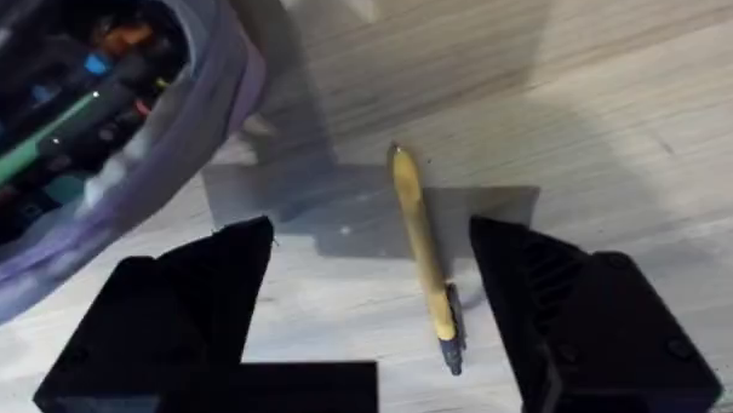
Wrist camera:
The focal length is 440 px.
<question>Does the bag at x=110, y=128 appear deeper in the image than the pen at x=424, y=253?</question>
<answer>No.</answer>
